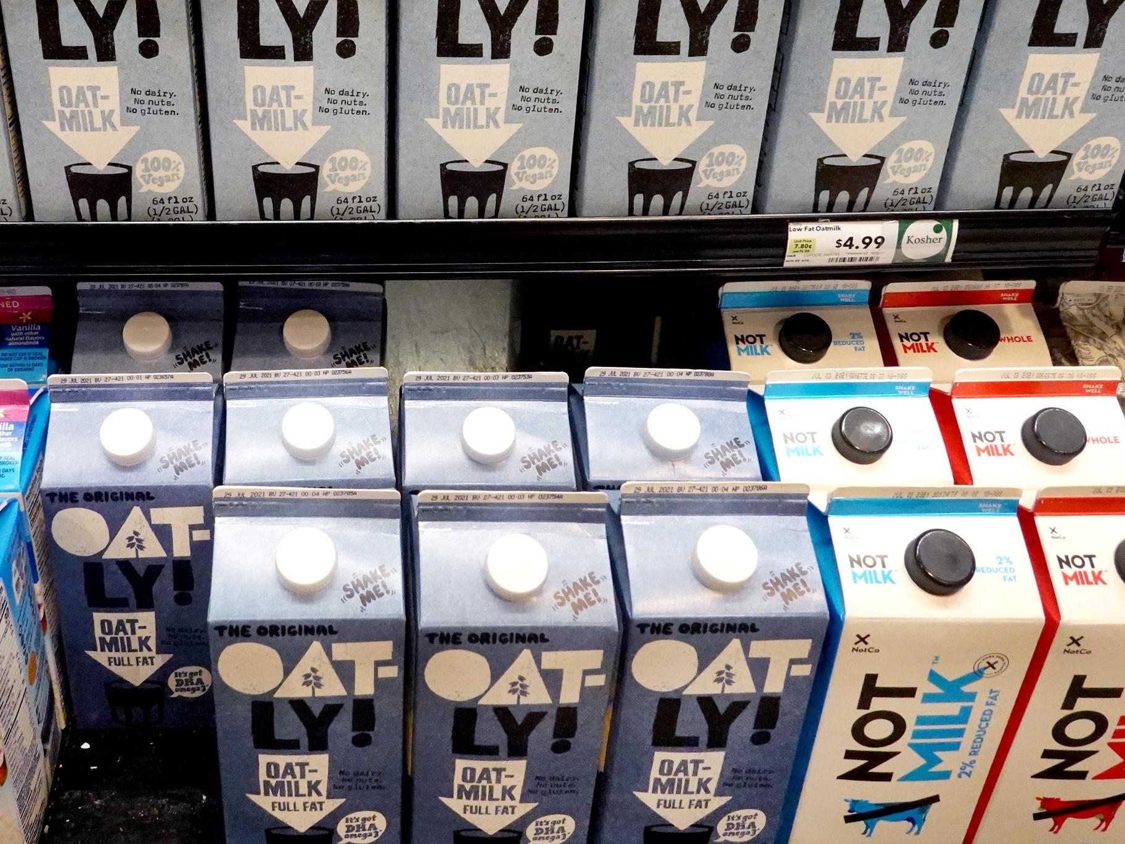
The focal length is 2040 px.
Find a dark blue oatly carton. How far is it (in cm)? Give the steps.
Position in the image: (132, 544)
Endpoints: (129, 374), (139, 727)
Span in the image = sqrt((139 - 129)**2 + (727 - 374)**2) = 353 px
True span ~ 21.0 cm
Distance from the camera = focal length * true span / span in the image = 2040 * 21.0 / 353 = 121.4 cm
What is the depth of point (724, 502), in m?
1.149
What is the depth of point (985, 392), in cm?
121.9
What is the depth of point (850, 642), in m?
1.118
